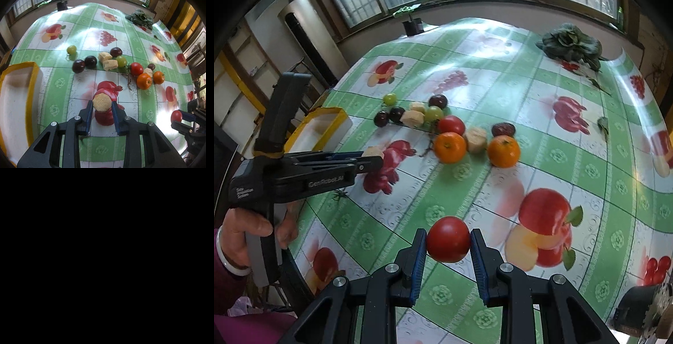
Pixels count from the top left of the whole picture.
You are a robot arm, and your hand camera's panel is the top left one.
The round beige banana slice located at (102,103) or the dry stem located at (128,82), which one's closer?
The round beige banana slice.
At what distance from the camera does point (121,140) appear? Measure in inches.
About 5in.
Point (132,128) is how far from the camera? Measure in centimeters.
About 6cm.
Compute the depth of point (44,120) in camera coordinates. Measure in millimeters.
About 117mm.
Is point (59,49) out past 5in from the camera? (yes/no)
Yes.
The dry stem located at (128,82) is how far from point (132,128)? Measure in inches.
About 5in.
